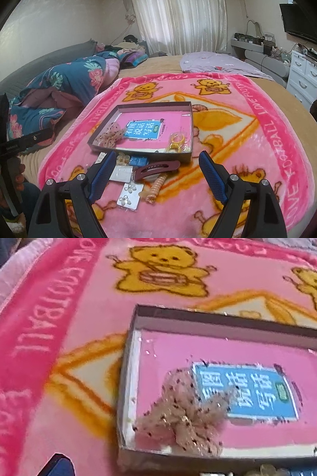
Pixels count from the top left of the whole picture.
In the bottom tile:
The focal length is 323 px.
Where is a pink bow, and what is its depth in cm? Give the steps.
Location: (188, 416)
Edges: (153, 404), (223, 424)
Size in the image = sqrt((223 - 153)^2 + (424 - 404)^2) = 73 px
Physical size ≈ 7.2 cm
Distance from the camera = focal length * physical size / size in the image = 323 * 7.2 / 73 = 31.9 cm
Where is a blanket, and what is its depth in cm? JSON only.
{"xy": [4, 402], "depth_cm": 30.0}
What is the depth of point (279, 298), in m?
0.601
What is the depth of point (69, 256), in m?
0.551
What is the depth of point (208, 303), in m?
0.522
